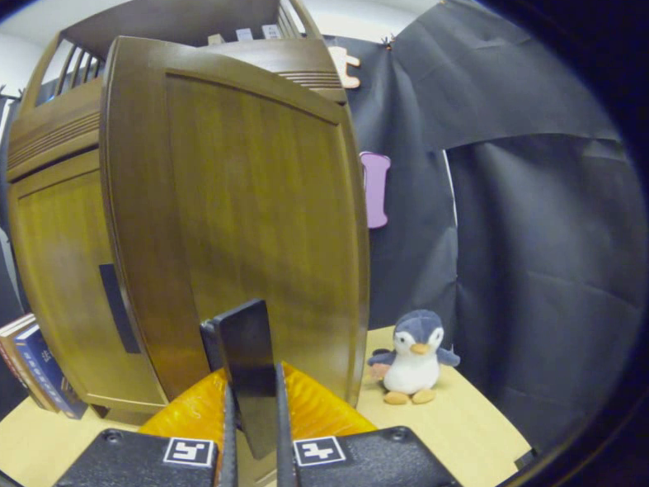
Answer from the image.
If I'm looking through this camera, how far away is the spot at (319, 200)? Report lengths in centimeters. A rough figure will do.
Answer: Approximately 27 cm.
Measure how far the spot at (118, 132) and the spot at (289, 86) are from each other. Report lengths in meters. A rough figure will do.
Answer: Approximately 0.18 m.
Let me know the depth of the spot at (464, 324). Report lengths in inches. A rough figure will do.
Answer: Approximately 38 in.
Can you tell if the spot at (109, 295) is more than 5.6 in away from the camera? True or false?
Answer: True.
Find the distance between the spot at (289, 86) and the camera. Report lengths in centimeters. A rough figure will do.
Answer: Approximately 21 cm.
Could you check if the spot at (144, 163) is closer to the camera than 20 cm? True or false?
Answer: True.
